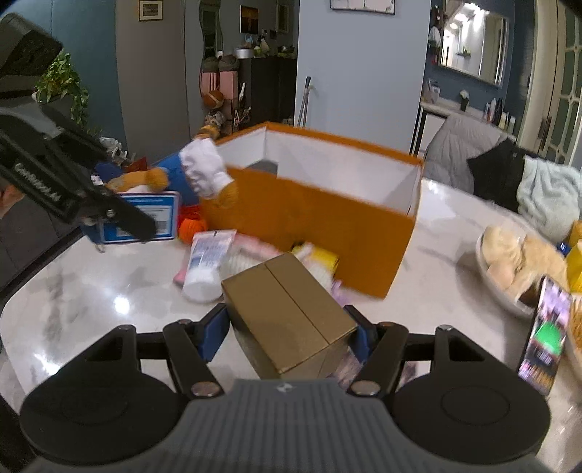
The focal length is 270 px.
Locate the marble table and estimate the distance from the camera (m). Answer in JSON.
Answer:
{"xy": [91, 298], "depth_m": 0.282}

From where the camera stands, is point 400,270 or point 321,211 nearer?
point 321,211

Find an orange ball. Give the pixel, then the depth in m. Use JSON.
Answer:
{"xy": [191, 227], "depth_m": 0.355}

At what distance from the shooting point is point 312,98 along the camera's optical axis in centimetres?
181.8

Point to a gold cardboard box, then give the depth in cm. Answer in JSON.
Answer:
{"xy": [287, 309], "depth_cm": 10.8}

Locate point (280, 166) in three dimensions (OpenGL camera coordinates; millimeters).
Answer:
(-14, 154, -517)

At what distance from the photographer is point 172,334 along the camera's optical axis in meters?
0.085

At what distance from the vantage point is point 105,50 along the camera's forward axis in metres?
1.276

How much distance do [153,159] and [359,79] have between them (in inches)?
73.63

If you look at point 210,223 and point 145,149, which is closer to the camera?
point 210,223

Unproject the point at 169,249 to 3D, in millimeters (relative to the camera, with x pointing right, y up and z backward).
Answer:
(-168, -6, -365)

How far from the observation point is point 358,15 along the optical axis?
1.302m

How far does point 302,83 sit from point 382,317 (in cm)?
196.5

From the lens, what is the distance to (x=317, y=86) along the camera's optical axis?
5.734ft

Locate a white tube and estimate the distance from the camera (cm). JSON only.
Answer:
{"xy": [207, 266], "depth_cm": 27.3}

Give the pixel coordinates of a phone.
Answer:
[546, 324]

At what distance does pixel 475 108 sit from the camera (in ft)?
5.628

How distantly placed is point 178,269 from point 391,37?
1.911m

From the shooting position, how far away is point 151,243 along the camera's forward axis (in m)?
0.372

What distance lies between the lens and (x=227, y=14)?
2.154 metres

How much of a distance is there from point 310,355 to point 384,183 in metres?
0.405

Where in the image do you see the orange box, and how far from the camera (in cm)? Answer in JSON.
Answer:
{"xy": [327, 218], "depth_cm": 27.9}

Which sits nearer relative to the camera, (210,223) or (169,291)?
(169,291)
